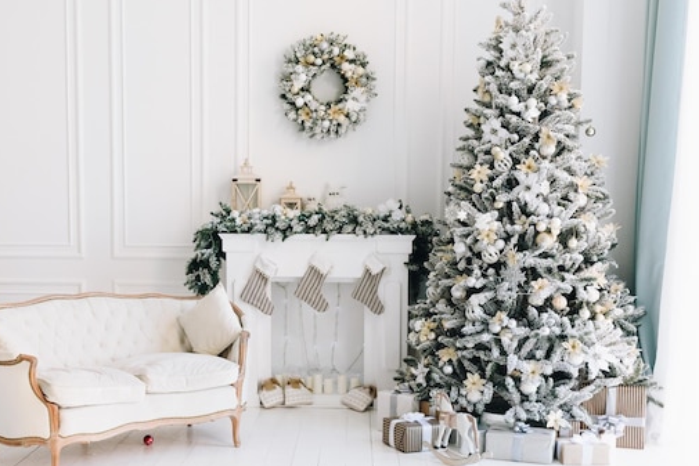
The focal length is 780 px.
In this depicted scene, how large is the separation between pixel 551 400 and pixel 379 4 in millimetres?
2970

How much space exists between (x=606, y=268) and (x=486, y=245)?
0.87m

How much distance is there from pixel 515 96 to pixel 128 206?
2912 millimetres

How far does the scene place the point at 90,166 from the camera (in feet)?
18.6

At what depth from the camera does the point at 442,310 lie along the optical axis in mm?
4551

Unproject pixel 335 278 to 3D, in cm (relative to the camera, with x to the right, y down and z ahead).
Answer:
(-9, 31, 526)

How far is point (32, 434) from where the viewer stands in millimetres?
3861

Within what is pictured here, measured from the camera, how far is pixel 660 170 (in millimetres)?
4587

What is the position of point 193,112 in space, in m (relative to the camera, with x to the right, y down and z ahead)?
(-1.13, -0.87, 5.62)

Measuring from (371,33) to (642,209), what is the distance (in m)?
2.22

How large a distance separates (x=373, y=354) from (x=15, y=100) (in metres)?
3.16

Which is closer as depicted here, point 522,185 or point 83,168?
point 522,185

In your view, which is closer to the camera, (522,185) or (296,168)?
(522,185)

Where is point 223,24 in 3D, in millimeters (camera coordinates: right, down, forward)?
(-905, -1503, 5583)

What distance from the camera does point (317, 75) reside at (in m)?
5.49

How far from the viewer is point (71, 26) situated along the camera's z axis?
18.5 feet

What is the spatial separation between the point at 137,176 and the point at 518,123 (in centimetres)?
281

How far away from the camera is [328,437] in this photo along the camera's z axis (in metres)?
4.59

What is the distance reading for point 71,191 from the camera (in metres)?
5.70

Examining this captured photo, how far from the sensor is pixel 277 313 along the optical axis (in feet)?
18.3

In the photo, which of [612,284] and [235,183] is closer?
[612,284]
